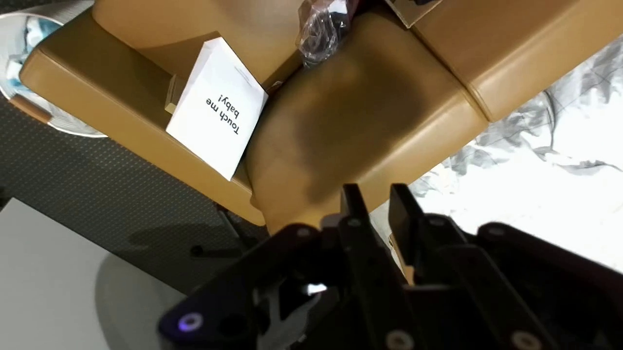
Input: What's the range from the camera to pixel (x=65, y=256)?
Output: 6 feet
Input: What's the range from the camera to pixel (x=596, y=222)?
[a] 2 feet [b] 4 feet
Output: [b]
Input: What's the range from the camera to pixel (x=151, y=255)?
[a] 13 feet [b] 3 feet [c] 28 feet [d] 7 feet
Output: [d]
Input: What's the range from the camera to pixel (x=49, y=198)?
[a] 2 feet [b] 4 feet [c] 8 feet [d] 5 feet
Output: [d]
Input: What's the range from the camera to pixel (x=161, y=139)?
[a] 3 feet [b] 2 feet
Output: [a]
Input: What's the range from the camera to pixel (x=105, y=306)?
[a] 6 feet [b] 14 feet [c] 9 feet
Output: [a]
Input: Quick one: depth of pixel (x=30, y=204)?
[a] 5 feet [b] 38 feet [c] 10 feet [d] 20 feet
Output: [a]
